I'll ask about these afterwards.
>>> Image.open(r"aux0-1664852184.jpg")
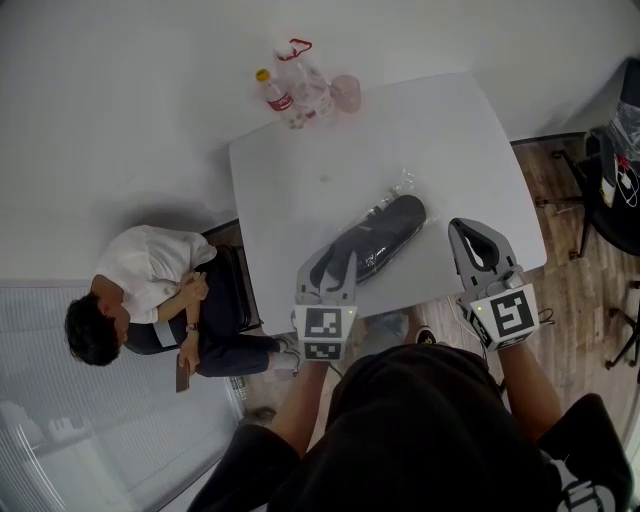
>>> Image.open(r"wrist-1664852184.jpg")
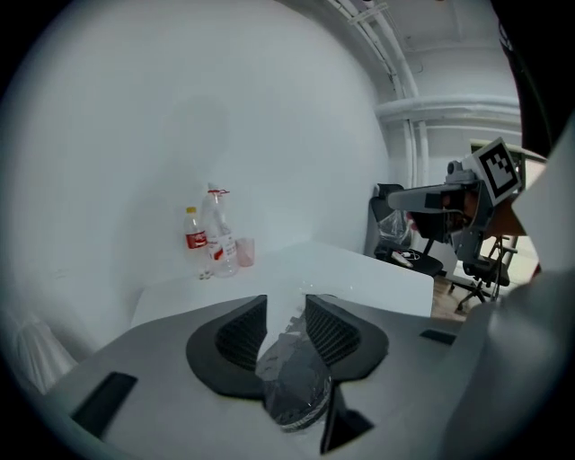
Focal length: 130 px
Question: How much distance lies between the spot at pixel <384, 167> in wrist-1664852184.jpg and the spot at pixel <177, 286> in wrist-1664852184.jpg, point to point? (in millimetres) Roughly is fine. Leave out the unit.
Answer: 2198

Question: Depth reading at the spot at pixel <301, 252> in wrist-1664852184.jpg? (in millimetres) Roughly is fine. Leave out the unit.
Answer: 614

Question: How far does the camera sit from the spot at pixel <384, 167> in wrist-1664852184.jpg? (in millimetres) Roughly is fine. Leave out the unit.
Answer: 1461

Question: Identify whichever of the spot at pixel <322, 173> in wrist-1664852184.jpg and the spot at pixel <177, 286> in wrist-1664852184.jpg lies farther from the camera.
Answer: spot at pixel <322, 173> in wrist-1664852184.jpg

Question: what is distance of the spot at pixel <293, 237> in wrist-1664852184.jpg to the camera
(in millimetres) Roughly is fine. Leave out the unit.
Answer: 682

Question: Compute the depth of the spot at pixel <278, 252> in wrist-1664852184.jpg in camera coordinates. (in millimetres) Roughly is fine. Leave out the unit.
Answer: 617

